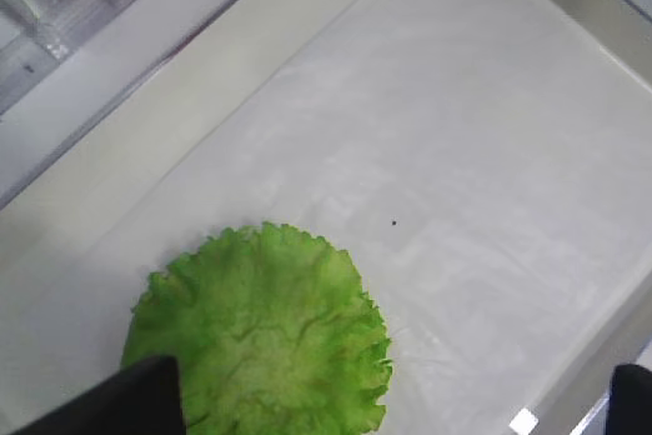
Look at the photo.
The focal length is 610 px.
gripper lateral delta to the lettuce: left by 57 mm
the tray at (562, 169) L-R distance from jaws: right by 83 mm
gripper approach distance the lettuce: 138 mm
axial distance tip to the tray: 203 mm
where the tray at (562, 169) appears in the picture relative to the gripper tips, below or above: above
